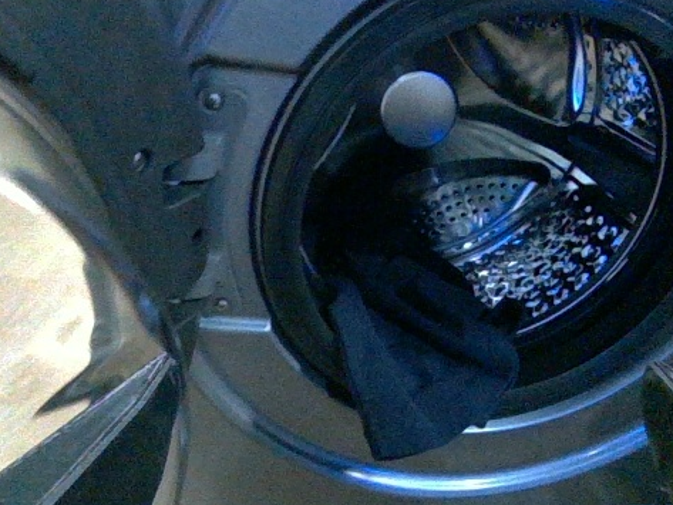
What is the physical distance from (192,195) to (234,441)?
24.2 cm

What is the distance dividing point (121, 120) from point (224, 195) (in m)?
0.113

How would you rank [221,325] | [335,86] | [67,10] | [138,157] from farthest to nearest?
[221,325] > [335,86] > [138,157] > [67,10]

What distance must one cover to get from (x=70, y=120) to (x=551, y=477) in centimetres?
49.7

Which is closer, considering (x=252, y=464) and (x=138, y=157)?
(x=138, y=157)

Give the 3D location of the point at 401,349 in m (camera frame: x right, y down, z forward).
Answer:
(0.055, 0.080, 0.470)

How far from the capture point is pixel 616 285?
509 millimetres

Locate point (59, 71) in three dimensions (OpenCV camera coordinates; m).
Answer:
(-0.108, -0.070, 0.224)

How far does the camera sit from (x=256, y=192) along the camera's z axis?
0.375 m

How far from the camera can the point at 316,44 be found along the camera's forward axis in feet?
1.089

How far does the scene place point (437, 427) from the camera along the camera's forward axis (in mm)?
420

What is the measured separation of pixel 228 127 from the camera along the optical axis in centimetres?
35.3

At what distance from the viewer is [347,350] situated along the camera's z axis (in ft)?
1.432

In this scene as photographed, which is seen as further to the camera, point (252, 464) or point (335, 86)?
point (252, 464)

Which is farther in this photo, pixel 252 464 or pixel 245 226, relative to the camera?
pixel 252 464

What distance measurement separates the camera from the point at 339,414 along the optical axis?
47.8 centimetres

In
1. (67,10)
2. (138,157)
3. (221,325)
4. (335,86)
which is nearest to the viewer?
(67,10)

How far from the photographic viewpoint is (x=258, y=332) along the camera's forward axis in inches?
16.94

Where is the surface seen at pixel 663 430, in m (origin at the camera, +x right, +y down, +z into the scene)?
(0.053, 0.029, 0.088)

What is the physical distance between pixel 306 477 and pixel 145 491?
449 mm

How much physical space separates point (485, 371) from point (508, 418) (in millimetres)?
64

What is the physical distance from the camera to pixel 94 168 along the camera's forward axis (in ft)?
0.831

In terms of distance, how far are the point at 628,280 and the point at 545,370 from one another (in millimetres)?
109
